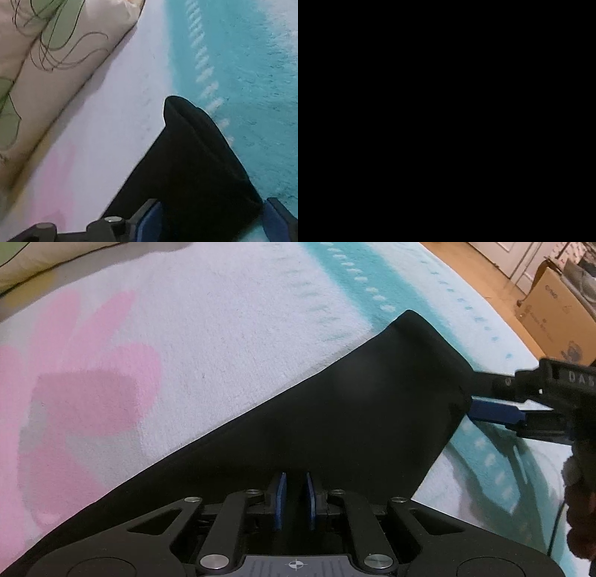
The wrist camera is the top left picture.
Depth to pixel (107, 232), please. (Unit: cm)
8.7 cm.
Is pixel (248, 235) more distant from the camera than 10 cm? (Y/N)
Y.
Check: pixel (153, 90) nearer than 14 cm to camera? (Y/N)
N.
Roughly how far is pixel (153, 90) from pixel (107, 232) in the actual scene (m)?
0.226 m.
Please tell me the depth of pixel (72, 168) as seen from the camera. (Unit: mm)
405 mm.
